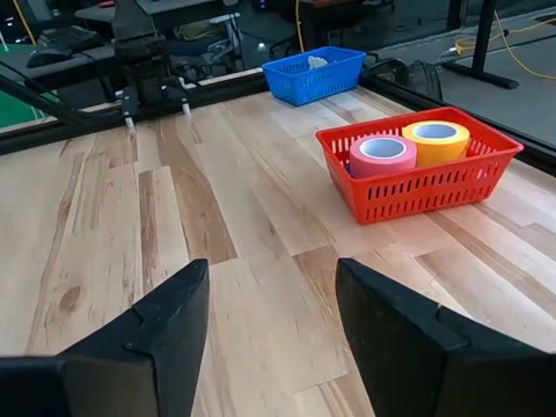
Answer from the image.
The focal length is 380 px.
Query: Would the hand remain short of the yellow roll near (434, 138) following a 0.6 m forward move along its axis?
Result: No
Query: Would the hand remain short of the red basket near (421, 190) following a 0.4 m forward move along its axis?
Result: No
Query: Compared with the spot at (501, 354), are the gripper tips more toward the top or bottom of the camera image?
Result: Top
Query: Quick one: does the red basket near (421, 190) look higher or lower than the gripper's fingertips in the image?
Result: Higher
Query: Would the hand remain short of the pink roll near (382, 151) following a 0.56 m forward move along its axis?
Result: No
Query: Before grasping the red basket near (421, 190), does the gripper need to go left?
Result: No
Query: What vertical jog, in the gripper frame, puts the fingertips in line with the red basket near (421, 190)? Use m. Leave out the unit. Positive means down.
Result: +0.045
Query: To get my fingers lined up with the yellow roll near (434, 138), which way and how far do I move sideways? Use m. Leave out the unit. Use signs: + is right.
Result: +0.178
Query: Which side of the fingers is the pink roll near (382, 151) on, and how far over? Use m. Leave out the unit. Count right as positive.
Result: +0.125
